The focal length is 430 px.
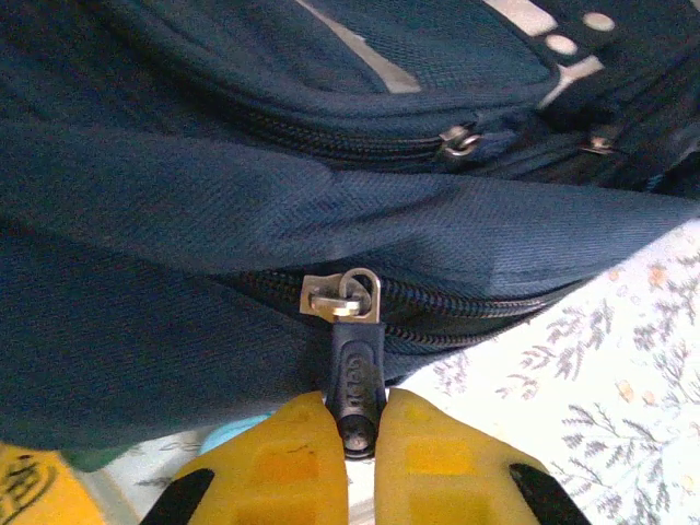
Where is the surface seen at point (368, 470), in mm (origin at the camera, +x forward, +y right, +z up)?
(216, 7, -106)

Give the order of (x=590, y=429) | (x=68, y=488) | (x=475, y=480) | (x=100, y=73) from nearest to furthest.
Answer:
1. (x=475, y=480)
2. (x=100, y=73)
3. (x=68, y=488)
4. (x=590, y=429)

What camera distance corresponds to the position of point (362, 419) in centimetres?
8.5

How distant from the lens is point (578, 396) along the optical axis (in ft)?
0.852

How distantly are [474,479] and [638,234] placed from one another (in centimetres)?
11.3

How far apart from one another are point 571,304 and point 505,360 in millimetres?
64

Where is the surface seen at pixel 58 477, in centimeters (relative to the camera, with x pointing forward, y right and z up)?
(16.3, -11.4, -8.3)

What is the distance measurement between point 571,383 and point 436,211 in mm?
200

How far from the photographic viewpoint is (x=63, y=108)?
0.450ft

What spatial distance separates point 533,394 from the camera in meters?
0.252

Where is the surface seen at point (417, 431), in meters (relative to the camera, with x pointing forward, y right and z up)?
(0.074, 0.011, -0.029)

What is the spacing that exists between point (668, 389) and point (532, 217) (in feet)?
0.794

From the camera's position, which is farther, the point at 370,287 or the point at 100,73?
the point at 100,73

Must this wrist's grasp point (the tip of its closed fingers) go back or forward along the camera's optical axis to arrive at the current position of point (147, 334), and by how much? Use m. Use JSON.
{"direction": "forward", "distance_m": 0.034}

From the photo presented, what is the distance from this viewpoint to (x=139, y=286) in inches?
4.96

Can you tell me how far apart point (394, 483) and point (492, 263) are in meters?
0.073

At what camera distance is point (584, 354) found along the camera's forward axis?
268 millimetres

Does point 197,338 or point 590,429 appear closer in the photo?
point 197,338

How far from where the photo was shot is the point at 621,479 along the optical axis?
25.4 centimetres

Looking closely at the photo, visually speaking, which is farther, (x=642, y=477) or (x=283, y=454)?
(x=642, y=477)

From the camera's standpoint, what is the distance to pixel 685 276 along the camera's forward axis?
309mm

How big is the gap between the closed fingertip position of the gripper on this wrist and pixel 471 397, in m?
0.166

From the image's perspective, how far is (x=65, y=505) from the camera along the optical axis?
0.530 feet

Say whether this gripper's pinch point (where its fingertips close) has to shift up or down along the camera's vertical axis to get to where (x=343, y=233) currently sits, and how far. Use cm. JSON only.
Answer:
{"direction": "up", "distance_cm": 4.2}

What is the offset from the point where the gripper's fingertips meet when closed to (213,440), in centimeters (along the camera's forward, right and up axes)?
(9.5, -6.4, -4.5)

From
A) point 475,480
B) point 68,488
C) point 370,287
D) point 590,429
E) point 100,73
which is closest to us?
point 475,480
